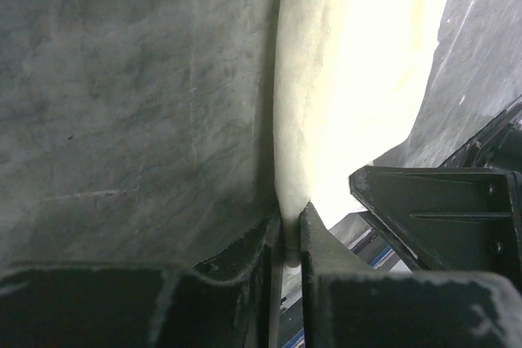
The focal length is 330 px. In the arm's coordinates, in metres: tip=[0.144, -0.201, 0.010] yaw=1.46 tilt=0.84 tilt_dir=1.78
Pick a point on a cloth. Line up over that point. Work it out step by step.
Cloth: at (356, 45)
Spot straight below the gripper: (283, 201)
Offset right in the image ≈ 0.030 m
Offset up in the image ≈ 0.068 m
Image right, in the arm's axes = (cos(yaw), sin(yaw)) = (cos(1.46), sin(1.46)) = (0.111, 0.994)
Image up, in the arm's axes = (-sin(yaw), cos(yaw)) = (-0.994, 0.111)
Move = offset right * image right + offset up * image up = 0.030 * (0.111, 0.994) + 0.068 * (-0.994, 0.111) = (-0.064, 0.037) m
New position = tip + move = (0.144, -0.201) + (-0.064, 0.037) = (0.080, -0.164) m
Length of the move = sqrt((-0.064)^2 + 0.037^2) = 0.074 m
Already lined up (within 0.02 m)? 0.074 >= 0.02, so no
